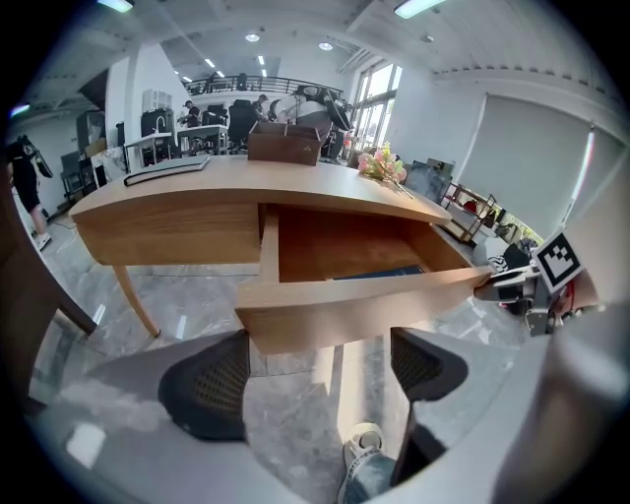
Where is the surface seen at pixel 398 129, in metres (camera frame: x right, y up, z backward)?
(1.830, 2.946, -2.585)

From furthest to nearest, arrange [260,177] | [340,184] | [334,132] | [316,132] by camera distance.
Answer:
1. [334,132]
2. [316,132]
3. [340,184]
4. [260,177]

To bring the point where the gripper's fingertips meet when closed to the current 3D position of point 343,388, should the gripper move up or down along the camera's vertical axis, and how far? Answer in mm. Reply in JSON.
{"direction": "down", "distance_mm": 329}

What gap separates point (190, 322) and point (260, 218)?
48.5cm

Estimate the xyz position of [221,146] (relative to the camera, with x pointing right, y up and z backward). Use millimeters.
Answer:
(-1517, 1700, -1739)

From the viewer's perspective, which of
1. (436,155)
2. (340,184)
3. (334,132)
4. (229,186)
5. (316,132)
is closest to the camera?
(229,186)

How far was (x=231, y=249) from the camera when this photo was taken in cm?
20.4

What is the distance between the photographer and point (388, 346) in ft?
1.50

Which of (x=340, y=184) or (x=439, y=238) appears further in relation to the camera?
(x=439, y=238)

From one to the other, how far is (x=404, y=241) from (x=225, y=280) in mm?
643

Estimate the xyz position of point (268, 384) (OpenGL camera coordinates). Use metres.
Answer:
(-0.140, -0.352, -0.314)

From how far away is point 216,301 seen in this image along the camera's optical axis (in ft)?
1.51

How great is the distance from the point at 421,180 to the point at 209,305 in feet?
9.03

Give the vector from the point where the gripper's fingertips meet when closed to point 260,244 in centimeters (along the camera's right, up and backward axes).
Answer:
(-9.7, 7.0, -10.3)

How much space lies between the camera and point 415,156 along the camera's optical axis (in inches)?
92.03

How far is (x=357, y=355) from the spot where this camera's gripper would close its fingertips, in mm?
430

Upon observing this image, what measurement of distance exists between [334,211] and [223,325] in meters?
0.49

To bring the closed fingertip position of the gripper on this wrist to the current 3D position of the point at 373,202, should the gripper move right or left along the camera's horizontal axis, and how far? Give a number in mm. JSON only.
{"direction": "right", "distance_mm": 61}

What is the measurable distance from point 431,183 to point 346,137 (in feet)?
8.71

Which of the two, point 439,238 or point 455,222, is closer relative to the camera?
point 439,238

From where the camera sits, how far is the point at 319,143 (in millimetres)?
346

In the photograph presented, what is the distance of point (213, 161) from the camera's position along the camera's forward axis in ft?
0.93

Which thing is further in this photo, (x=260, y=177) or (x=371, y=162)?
(x=371, y=162)

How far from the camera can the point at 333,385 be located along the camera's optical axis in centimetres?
34.1

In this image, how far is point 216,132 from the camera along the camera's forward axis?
1455mm

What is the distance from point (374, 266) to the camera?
249mm

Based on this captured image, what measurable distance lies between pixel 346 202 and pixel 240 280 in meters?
0.56
